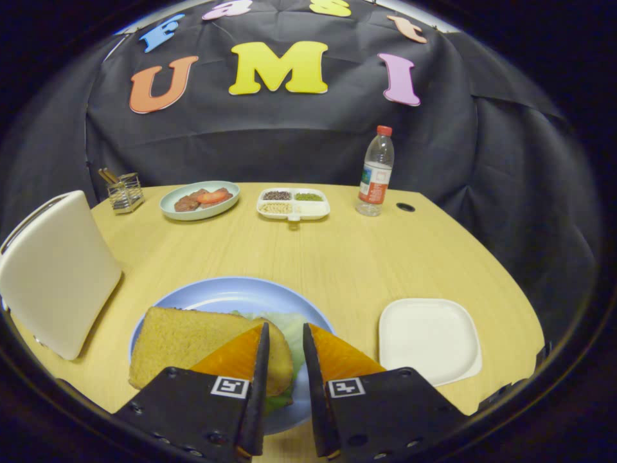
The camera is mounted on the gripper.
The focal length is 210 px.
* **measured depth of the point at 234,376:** 0.066 m
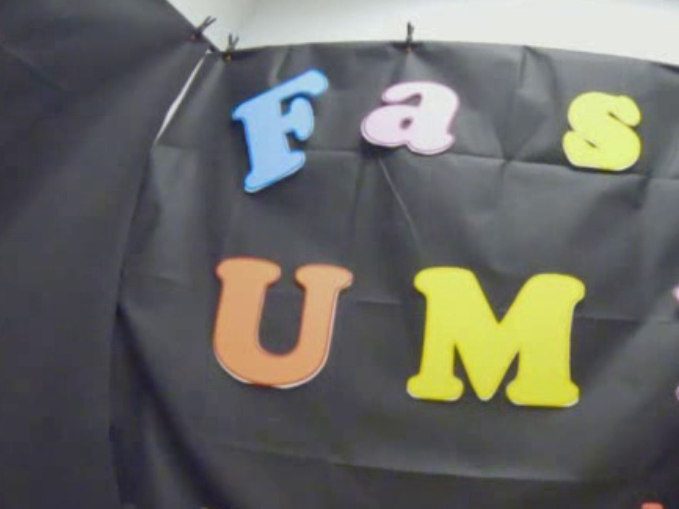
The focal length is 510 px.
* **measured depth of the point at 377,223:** 1.145 m
